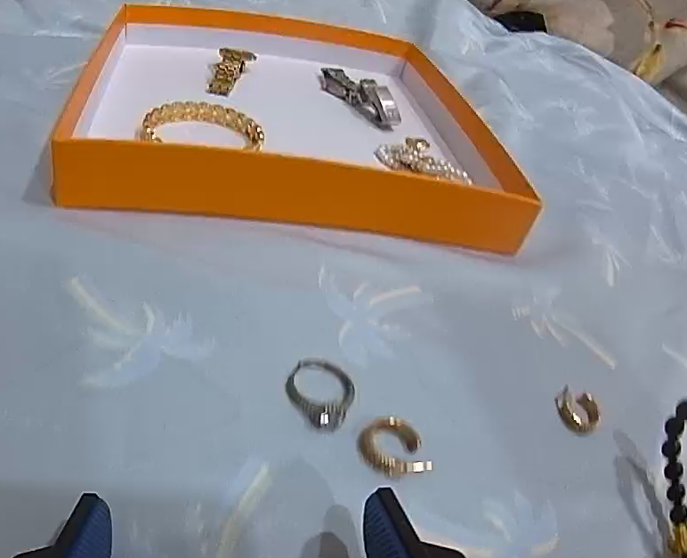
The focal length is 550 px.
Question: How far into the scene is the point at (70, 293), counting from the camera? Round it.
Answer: 0.16 meters

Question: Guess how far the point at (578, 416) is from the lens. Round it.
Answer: 0.19 meters

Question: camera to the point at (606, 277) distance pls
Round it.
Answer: 0.27 meters

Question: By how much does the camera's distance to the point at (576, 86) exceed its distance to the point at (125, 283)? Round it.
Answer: 0.30 meters

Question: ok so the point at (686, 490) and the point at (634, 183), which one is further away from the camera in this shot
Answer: the point at (634, 183)

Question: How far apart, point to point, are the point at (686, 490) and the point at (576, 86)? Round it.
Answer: 0.41 meters

